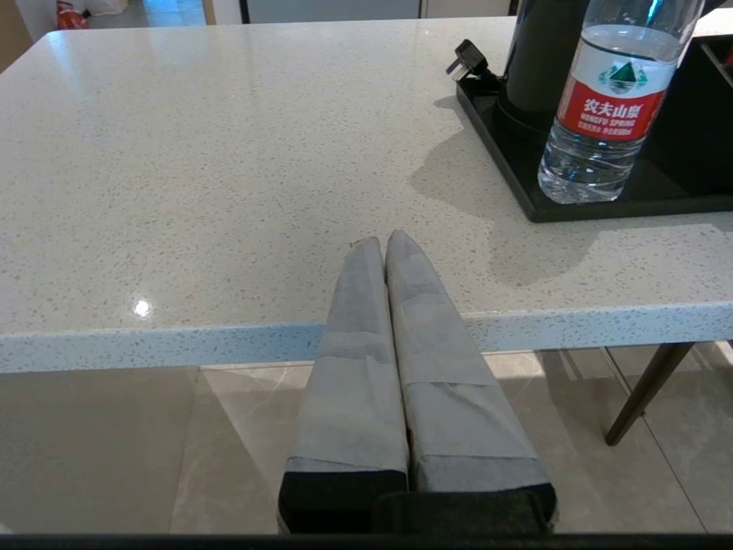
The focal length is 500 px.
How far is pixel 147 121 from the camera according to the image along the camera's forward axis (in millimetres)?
465

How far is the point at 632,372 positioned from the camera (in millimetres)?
1345

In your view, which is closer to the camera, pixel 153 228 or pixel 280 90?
pixel 153 228

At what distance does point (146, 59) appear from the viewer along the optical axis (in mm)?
560

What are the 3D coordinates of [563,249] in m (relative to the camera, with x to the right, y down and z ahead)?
(0.135, -0.018, 0.348)

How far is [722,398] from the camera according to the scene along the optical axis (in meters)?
1.276

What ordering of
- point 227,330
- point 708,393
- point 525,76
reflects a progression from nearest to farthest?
point 227,330
point 525,76
point 708,393

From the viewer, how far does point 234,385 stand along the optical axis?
4.315ft

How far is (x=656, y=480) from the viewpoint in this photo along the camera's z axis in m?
1.147

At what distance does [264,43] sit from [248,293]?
420mm

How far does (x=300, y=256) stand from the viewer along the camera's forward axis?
338 mm

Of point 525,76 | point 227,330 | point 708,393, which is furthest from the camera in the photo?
point 708,393

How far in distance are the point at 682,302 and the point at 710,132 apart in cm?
16.7

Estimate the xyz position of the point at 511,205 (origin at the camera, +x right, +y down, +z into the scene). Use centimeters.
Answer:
(10.9, -5.2, 38.2)

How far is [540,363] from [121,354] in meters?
1.255

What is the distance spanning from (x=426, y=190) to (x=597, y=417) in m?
1.093

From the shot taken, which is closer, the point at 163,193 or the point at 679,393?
the point at 163,193

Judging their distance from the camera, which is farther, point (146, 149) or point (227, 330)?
point (146, 149)

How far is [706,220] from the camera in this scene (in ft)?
1.229

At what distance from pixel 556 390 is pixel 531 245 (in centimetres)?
108.0

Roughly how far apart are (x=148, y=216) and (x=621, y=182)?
13.69 inches

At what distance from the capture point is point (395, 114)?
1.584 feet

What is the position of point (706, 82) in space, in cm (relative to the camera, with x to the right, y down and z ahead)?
(26.3, -15.0, 39.6)
